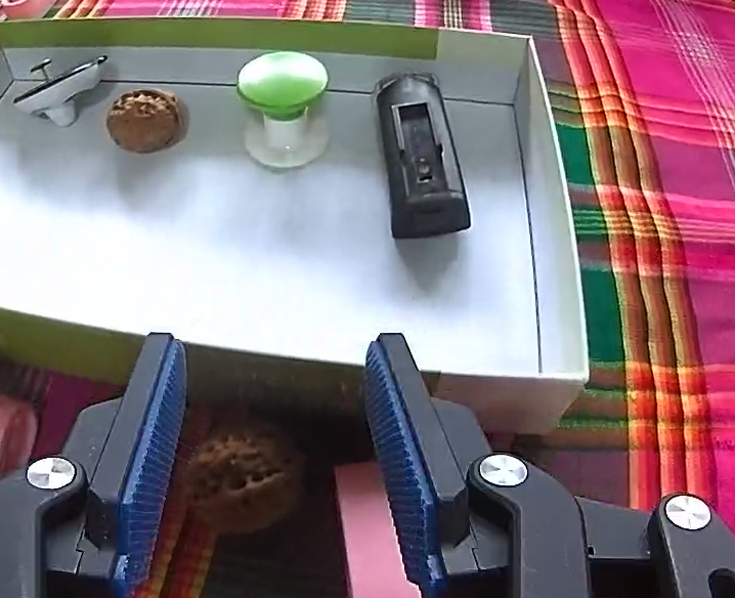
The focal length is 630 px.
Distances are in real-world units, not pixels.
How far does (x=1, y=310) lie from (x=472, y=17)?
0.25m

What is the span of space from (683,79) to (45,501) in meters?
0.31

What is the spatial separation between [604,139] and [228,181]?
0.503 ft

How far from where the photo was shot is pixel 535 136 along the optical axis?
0.707ft

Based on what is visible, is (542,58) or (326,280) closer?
(326,280)

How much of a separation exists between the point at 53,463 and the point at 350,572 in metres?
0.08

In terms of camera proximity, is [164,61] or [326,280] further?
[164,61]

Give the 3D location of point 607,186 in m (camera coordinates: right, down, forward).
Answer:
(0.094, -0.040, 0.230)

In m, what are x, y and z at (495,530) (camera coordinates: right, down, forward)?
(0.018, 0.032, 0.081)

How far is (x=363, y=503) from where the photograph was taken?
14.5cm

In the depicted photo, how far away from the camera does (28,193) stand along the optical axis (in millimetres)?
217

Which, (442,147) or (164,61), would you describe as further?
(164,61)

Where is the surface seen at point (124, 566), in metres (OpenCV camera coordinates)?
(-0.029, 0.035, 0.071)

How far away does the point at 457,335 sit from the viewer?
19.2cm

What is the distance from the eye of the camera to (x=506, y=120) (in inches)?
9.65

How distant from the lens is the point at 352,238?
0.21 metres

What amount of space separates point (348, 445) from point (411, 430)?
0.268 feet

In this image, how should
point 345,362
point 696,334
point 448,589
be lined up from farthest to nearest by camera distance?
point 696,334 → point 345,362 → point 448,589

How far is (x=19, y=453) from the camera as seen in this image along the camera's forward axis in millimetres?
152

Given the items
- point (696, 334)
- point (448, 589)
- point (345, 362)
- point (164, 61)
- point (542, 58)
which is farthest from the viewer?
point (542, 58)

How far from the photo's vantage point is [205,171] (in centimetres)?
22.5

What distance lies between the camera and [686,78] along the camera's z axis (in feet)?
0.90

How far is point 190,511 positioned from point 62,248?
105 millimetres
